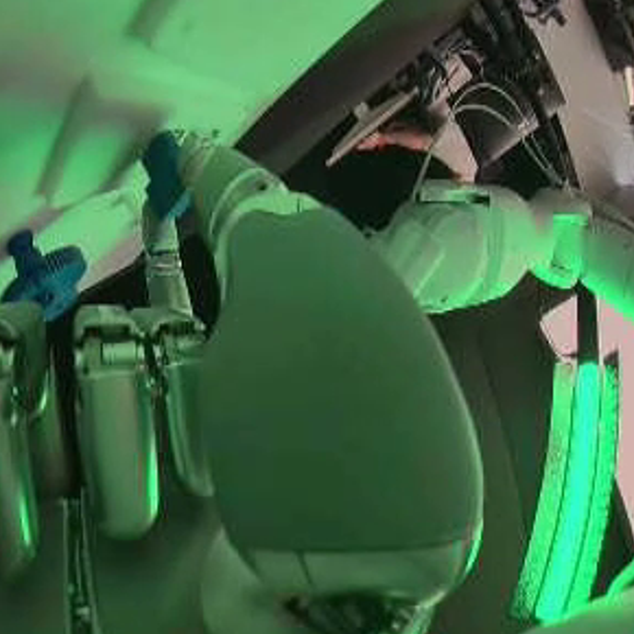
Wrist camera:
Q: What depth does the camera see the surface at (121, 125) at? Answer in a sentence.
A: Relative to the camera, the surface at (121, 125) sits at a depth of 8.2 cm.
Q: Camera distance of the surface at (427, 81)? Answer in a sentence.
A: As far as I can tell, the surface at (427, 81) is 124.1 cm from the camera.
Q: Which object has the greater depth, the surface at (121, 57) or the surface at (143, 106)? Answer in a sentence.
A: Comparing how far the surface at (121, 57) and the surface at (143, 106) are from the camera, the farther is the surface at (143, 106).
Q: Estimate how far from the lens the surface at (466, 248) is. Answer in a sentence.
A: In camera coordinates, the surface at (466, 248) has a depth of 24.5 cm.
